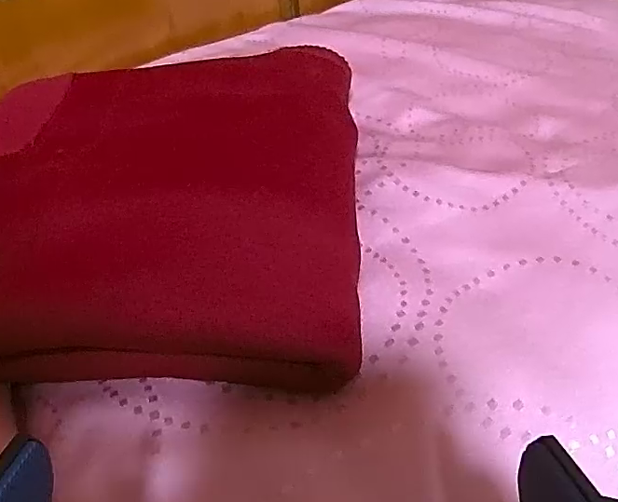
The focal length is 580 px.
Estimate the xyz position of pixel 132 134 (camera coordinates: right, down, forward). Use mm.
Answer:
(-94, -64, 298)

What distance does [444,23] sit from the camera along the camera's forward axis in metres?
0.61

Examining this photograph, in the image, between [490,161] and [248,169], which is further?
[490,161]

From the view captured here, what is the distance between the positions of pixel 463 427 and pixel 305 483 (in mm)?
60

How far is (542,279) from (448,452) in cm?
10.5

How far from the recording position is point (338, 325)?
0.21 m

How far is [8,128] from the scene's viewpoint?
12.78 inches

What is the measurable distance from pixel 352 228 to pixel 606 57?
1.412 feet

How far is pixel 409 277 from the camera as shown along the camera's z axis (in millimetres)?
264

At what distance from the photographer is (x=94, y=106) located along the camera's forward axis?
0.34 m

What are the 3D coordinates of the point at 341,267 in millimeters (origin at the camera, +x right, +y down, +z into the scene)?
(13, 7, 230)

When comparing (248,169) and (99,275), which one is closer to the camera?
(99,275)

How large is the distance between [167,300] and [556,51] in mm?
495

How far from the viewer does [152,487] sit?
0.18m

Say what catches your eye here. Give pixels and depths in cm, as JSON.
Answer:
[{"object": "garment", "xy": [139, 230], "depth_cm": 22.7}, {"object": "bedcover", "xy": [614, 267], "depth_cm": 25.6}]

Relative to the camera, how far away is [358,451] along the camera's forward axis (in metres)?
0.19

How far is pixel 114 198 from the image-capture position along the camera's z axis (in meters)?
0.24

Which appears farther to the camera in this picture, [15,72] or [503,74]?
[15,72]
